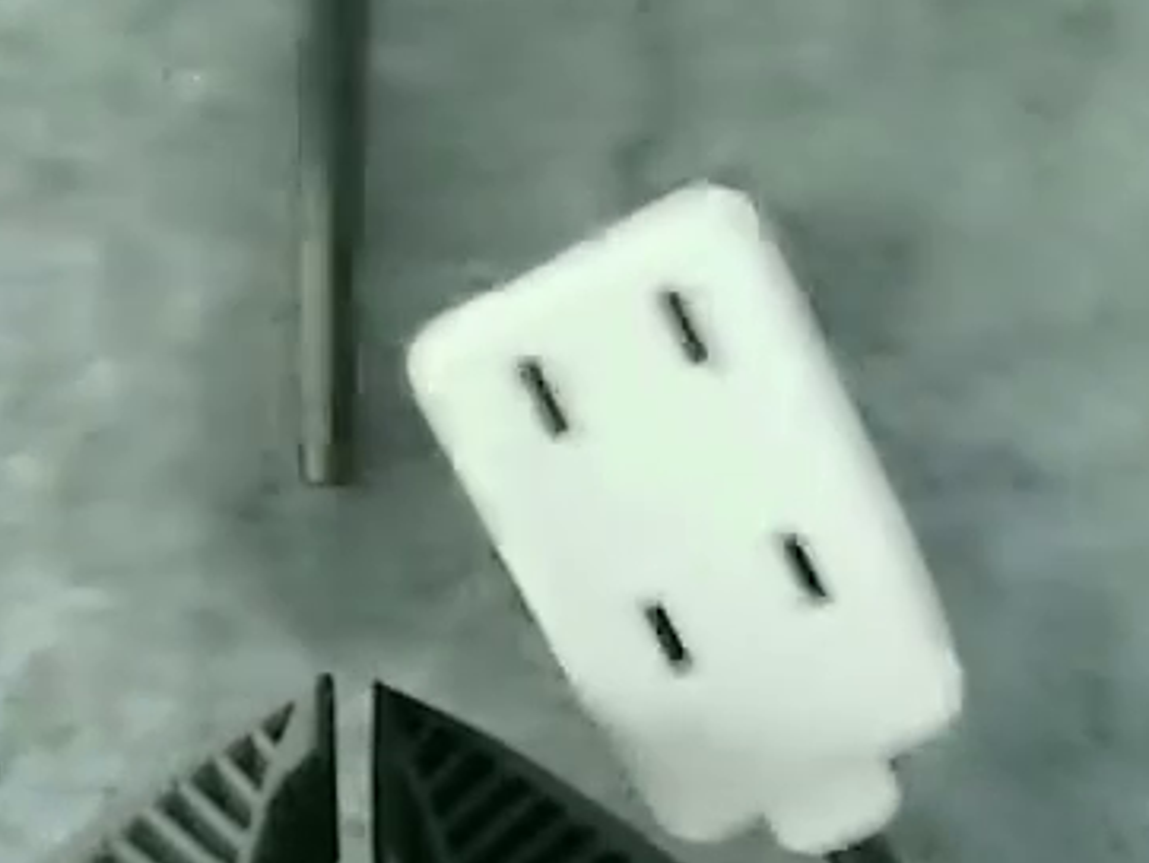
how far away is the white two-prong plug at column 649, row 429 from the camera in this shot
About 4.4 inches

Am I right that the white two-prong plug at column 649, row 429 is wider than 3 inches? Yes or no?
No

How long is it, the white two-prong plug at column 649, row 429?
About 2.2 inches

